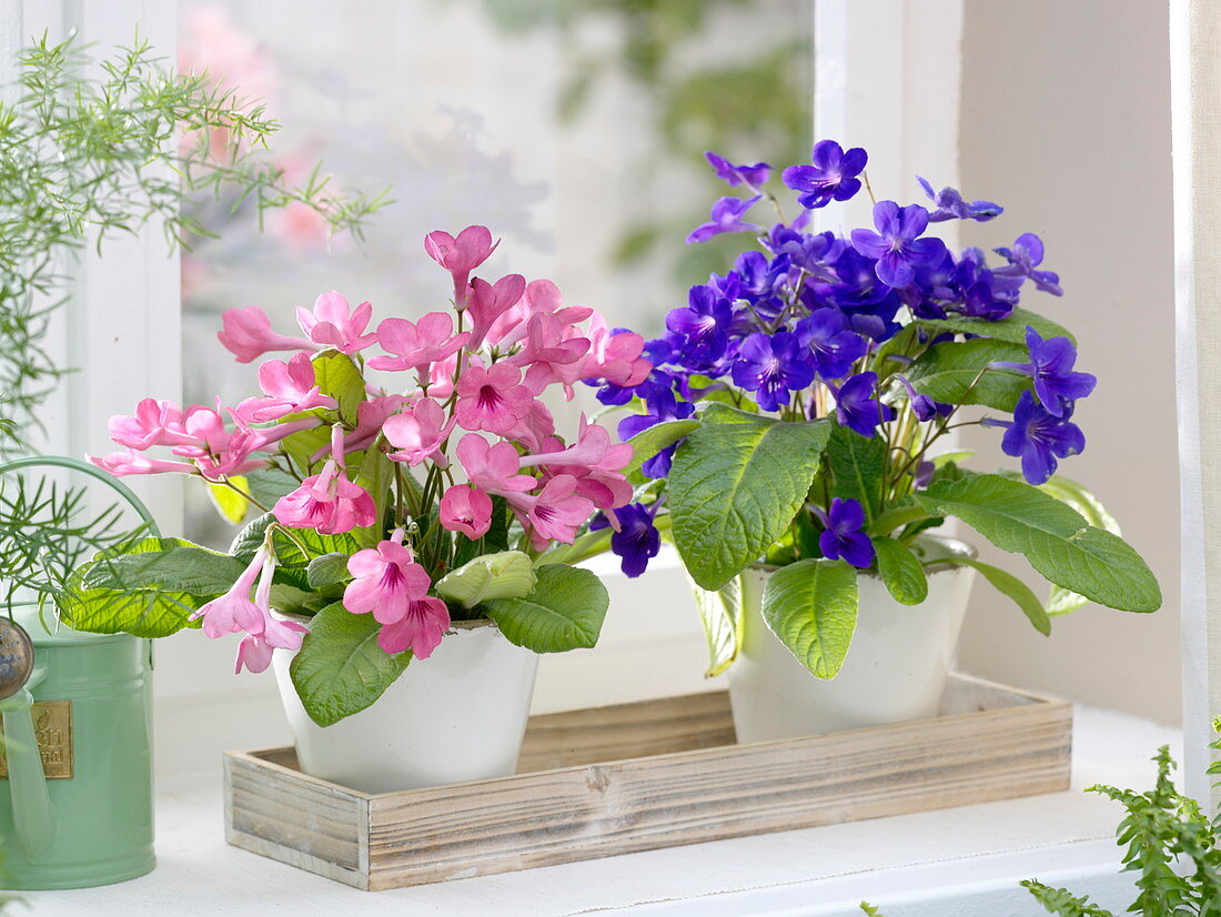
**Across, is the potted plant @ (859,449) bigger than 20 cm?
A) Yes
B) No**
A

**Need to know how long the white ceramic pot @ (426,718) is before moving on.
A) 1.3 cm
B) 2.8 cm
C) 12.3 cm
D) 5.9 cm**
C

**Check the length of the pink flowering plant @ (382,485).
A) 20.0 cm
B) 31.4 cm
C) 49.3 cm
D) 77.5 cm**
B

**Sanity check: how long is the green leaf @ (1050,538) really?
A) 8.9 cm
B) 13.2 cm**
B

**I'd like to know the distance between the potted plant @ (859,449) and the pink flowering plant @ (382,485).
A) 270.4 cm
B) 27.4 cm
C) 126.0 cm
D) 58.7 cm**
B

